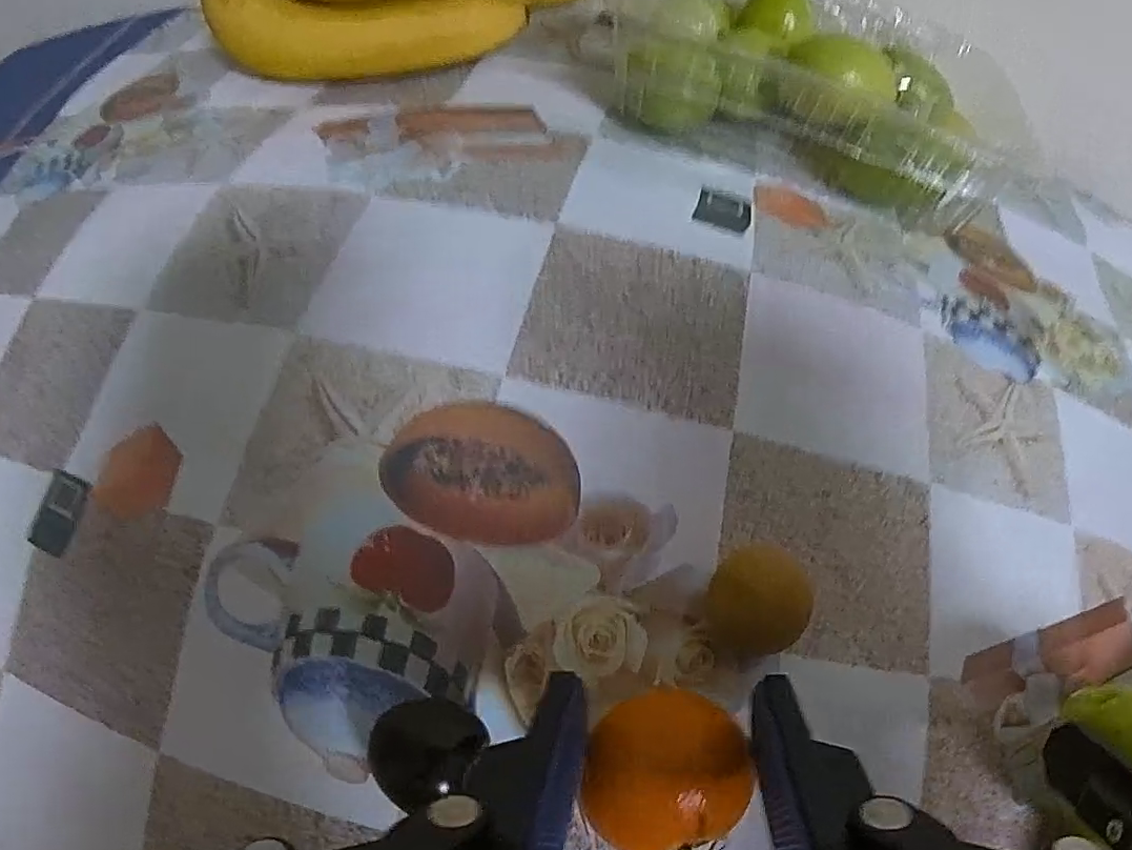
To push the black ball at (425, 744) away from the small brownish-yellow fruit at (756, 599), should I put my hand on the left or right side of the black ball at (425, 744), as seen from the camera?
right

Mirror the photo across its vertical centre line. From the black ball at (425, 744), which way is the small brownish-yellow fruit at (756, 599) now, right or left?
left

